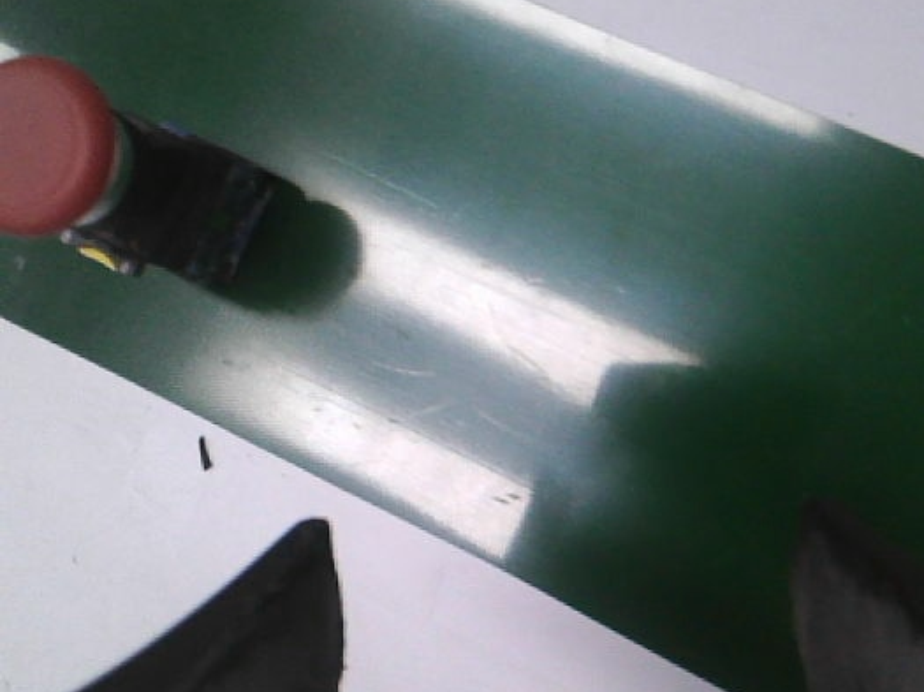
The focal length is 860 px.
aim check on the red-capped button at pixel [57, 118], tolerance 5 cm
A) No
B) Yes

A

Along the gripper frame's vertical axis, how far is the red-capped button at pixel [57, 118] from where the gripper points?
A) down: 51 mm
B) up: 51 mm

B

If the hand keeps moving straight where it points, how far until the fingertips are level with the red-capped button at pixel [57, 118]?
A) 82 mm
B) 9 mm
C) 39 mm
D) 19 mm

A

